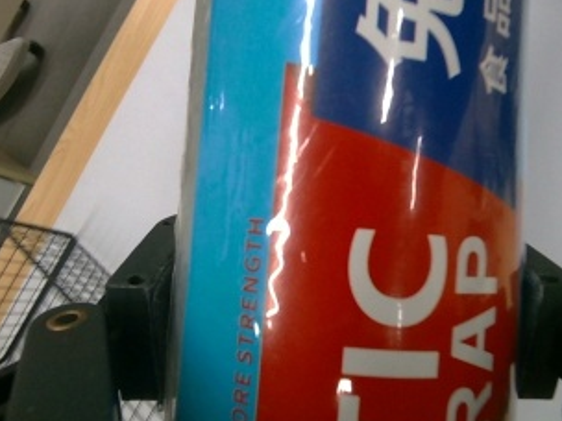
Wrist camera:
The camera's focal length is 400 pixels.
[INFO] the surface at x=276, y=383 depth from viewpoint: 0.060 m
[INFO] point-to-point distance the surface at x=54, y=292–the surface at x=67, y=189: 0.115 m
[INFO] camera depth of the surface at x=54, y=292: 0.373 m
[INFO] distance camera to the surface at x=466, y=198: 0.063 m
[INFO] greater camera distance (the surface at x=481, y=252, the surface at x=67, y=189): The surface at x=67, y=189
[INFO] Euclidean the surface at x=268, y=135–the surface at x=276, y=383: 0.038 m
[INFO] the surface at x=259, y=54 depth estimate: 0.062 m
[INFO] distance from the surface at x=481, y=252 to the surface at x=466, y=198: 0.009 m
